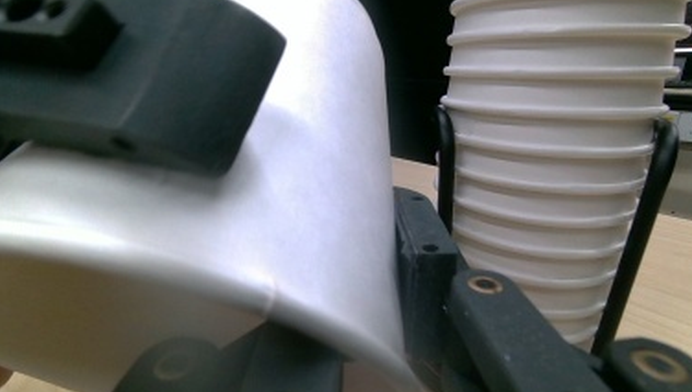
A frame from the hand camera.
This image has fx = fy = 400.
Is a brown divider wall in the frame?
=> No
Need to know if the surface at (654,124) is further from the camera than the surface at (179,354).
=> Yes
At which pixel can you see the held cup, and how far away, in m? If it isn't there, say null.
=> (306,159), 0.07 m
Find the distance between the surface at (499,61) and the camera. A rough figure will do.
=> Approx. 0.15 m
